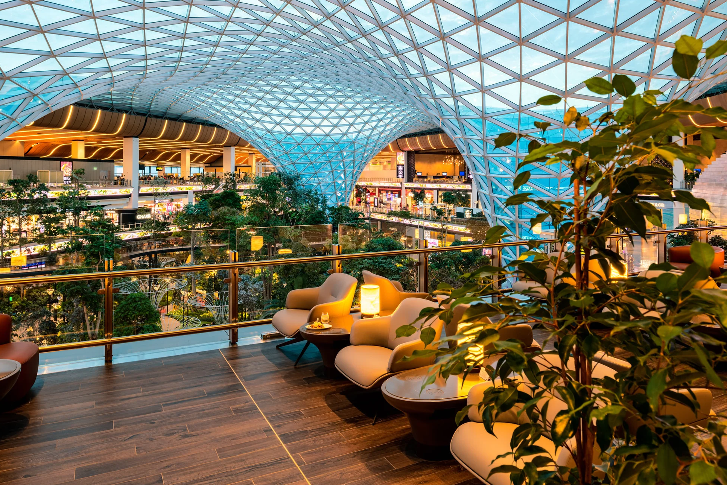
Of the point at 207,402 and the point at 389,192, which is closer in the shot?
the point at 207,402

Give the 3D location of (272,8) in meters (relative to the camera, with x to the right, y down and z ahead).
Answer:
(-3.66, -9.37, 19.82)

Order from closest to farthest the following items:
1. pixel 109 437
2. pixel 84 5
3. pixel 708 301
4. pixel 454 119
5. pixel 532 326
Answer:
pixel 708 301 < pixel 532 326 < pixel 109 437 < pixel 84 5 < pixel 454 119

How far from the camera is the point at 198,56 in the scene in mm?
24466

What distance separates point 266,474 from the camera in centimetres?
400

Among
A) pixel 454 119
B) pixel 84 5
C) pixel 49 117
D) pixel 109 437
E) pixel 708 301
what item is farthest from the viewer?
pixel 49 117

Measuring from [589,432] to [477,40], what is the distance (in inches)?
730

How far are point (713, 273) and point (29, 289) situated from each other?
37.2 feet

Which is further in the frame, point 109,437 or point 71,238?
point 71,238

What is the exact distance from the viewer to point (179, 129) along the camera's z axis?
4592 cm

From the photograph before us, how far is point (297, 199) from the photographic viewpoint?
112 ft

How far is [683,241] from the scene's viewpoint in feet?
42.5

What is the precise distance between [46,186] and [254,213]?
12.1m

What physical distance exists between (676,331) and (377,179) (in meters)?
79.0

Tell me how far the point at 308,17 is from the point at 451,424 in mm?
19862

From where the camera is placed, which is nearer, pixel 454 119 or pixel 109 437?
pixel 109 437

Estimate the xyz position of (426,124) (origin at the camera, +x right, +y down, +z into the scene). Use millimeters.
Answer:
(6123, -11452, 48148)

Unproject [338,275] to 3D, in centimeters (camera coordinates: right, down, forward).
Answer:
(-38, 51, 757)

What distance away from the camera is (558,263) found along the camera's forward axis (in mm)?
1832

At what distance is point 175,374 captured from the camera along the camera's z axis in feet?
20.1

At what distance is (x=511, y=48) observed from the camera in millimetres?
17767

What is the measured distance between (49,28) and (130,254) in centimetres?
1319

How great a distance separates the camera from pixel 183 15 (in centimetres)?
1956
